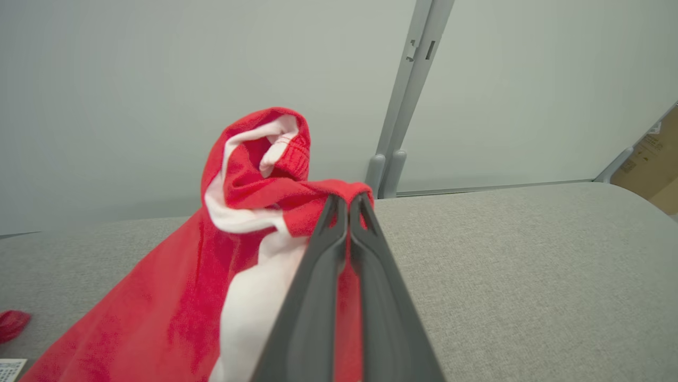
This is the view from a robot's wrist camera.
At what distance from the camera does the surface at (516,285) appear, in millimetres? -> Roughly 280 mm
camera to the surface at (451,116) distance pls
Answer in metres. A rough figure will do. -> Roughly 0.56 m
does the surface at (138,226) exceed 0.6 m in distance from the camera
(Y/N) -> N
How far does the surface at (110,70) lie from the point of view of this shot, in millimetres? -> Roughly 365 mm
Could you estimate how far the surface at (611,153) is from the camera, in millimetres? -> Roughly 740 mm
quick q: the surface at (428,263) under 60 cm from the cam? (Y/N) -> Y
